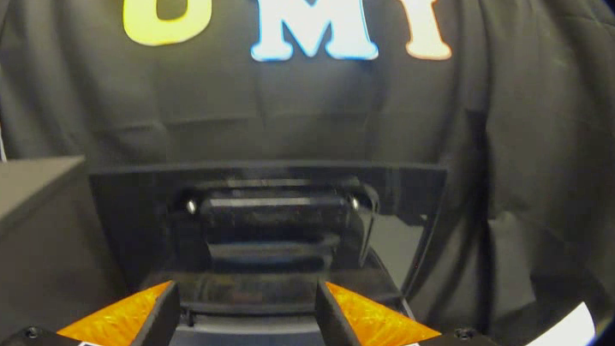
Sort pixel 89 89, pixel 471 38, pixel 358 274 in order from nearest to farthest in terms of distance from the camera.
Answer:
pixel 358 274, pixel 89 89, pixel 471 38

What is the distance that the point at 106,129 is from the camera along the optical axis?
69.4 cm

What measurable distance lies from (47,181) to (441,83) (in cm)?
98.2

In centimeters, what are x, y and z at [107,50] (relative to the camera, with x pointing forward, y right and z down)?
(61.1, -58.1, -43.9)

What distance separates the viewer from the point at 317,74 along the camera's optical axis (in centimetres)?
74.1

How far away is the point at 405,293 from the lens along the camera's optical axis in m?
0.342

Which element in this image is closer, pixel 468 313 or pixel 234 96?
pixel 234 96

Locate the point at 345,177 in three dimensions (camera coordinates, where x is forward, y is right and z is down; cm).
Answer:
(25.8, 3.5, 0.5)

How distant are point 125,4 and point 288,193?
2.878 feet

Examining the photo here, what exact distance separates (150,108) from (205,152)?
0.766 ft

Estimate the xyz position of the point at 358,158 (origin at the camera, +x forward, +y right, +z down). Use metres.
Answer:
(0.843, 0.156, -0.049)

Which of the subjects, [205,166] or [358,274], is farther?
[358,274]

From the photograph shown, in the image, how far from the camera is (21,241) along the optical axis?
131 millimetres

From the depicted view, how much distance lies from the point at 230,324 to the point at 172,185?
0.218 meters

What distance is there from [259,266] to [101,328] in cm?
22.1

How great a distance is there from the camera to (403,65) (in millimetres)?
759

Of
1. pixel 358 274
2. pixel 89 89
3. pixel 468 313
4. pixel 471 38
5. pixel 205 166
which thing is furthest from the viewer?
pixel 468 313

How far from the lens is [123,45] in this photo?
0.626m

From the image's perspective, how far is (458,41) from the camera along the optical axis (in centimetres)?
74.6

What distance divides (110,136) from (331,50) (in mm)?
726

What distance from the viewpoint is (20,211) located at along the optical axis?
13.6cm

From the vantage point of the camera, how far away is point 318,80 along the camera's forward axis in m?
0.746

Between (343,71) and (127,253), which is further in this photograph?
(343,71)
